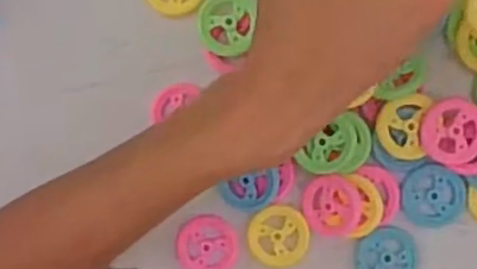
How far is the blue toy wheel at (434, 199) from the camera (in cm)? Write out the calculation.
Edges: (401, 195), (467, 195)
Actual size ≈ 3.1 cm
Size in the image = 467 - 401 = 66 px
Focal length ≈ 740 px
Depth = focal length * actual size / size in the image = 740 * 3.1 / 66 = 34.8 cm
